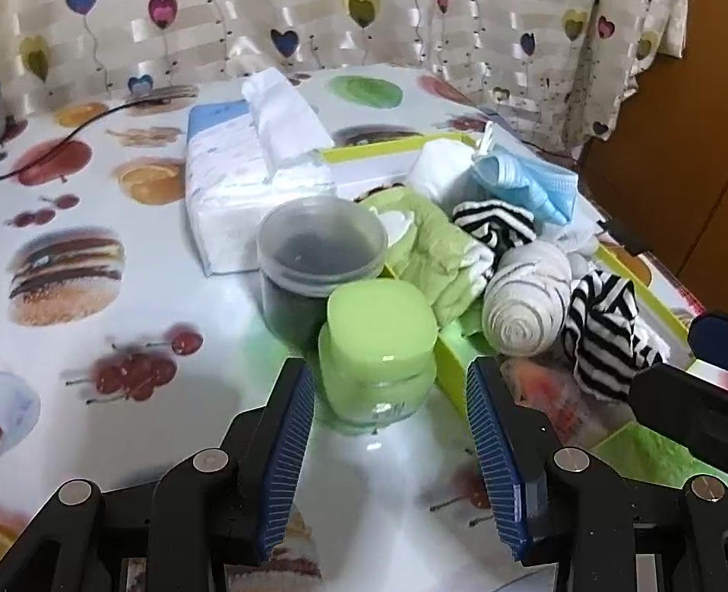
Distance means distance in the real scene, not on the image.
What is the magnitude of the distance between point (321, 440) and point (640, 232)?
1.07m

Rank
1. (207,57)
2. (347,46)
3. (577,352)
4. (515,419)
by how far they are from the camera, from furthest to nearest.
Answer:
(347,46), (207,57), (577,352), (515,419)

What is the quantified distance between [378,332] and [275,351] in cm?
8.6

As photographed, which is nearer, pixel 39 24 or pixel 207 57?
pixel 39 24

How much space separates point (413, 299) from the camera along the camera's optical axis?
216 millimetres

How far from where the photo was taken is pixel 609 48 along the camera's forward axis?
793 mm

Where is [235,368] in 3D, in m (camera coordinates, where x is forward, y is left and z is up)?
(0.253, 0.071, -0.041)

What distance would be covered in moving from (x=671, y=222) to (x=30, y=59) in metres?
1.28

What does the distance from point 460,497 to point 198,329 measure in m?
0.17

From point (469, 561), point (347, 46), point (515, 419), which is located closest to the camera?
point (515, 419)

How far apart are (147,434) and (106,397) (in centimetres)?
3.5

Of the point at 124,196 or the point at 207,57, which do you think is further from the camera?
the point at 207,57

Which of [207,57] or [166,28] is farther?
[207,57]

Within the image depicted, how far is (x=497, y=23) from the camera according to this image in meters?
0.74

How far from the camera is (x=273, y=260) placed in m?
0.23

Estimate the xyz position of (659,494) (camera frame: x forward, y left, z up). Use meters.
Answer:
(0.069, -0.054, -0.039)

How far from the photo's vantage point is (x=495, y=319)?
0.23 m

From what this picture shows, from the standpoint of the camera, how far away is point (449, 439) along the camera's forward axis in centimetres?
23.4

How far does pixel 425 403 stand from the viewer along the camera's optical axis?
0.814 ft

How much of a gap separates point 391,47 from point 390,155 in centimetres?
43.5

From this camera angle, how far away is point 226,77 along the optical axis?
0.66 meters

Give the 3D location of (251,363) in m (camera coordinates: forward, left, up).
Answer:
(0.257, 0.063, -0.038)

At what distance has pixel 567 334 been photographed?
0.23 m
